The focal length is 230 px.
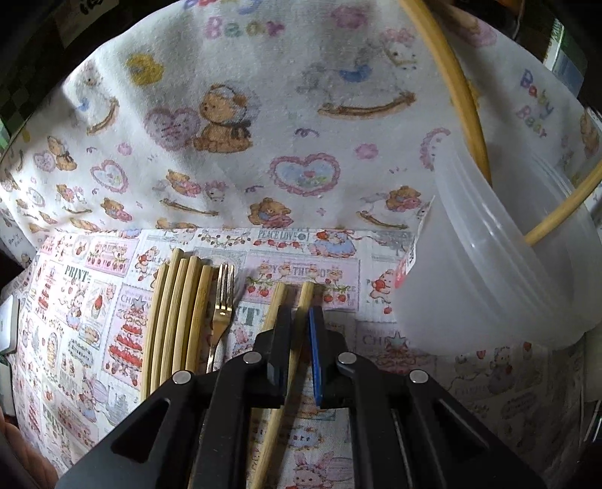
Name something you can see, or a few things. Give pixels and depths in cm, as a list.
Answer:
- translucent plastic container (489,271): 4.3 cm
- gold fork (222,301): 13.0 cm
- single bamboo chopstick (303,301): 12.8 cm
- printed cloth (339,260): 14.4 cm

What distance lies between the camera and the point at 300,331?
0.394ft

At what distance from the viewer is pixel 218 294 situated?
13.2 centimetres

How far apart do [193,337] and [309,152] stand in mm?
117

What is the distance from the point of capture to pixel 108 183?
111 mm

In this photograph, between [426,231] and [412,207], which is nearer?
[426,231]

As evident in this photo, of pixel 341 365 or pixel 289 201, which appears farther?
pixel 289 201

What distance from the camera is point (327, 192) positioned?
124 mm

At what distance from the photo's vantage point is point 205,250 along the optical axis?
0.492ft

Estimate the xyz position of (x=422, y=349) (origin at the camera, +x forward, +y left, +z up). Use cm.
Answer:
(11.3, -7.0, -5.6)

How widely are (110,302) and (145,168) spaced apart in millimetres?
108

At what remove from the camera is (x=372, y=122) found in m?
0.083

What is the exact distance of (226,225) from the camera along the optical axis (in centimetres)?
15.5

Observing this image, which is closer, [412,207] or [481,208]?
[481,208]

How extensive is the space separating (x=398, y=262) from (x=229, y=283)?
0.108 meters

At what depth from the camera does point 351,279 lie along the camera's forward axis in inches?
5.43

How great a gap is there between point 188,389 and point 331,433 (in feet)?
0.268

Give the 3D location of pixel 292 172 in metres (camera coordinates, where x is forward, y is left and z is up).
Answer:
(0.112, 0.005, 0.041)
